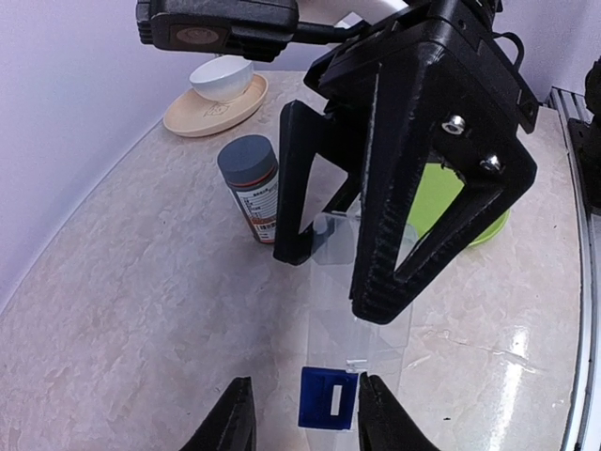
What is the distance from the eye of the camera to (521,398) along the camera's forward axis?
0.204 meters

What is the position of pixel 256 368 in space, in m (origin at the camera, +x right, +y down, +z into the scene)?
(-0.039, 0.125, 0.271)

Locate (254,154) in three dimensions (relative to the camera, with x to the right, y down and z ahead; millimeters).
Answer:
(-40, -62, 283)

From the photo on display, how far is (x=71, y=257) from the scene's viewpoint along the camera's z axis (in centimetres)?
41.0

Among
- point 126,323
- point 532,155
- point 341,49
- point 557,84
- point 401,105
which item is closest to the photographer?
point 401,105

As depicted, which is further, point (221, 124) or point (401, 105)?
point (221, 124)

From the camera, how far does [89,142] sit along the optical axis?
19.94 inches

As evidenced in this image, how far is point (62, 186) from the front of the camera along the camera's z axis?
47.6 cm

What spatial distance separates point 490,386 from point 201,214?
36.8cm

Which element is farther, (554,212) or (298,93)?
(298,93)

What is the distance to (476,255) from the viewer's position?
29.7cm

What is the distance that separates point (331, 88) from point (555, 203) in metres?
0.343

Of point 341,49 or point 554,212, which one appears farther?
point 554,212

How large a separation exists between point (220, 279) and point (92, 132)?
0.408 meters

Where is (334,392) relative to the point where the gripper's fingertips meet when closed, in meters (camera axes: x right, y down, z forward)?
(0.010, 0.004, 0.005)

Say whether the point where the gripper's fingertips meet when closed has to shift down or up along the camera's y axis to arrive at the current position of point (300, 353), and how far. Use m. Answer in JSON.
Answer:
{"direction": "down", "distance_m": 0.060}

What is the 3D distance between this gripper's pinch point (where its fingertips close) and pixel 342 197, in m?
0.107

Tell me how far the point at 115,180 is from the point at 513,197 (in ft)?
1.861

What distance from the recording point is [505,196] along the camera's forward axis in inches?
3.79

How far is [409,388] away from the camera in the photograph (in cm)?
23.6

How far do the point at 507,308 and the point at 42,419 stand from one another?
51.1cm

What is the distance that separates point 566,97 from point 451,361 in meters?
0.540

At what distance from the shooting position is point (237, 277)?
33.6 cm

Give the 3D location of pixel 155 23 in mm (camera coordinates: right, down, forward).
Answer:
(-47, -66, 87)

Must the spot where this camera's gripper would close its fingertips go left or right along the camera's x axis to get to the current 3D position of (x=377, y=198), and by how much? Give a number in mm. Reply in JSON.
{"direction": "right", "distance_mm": 19}

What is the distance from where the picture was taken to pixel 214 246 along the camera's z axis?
14.54 inches

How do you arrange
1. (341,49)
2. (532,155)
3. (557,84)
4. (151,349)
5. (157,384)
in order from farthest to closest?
(557,84)
(532,155)
(151,349)
(157,384)
(341,49)
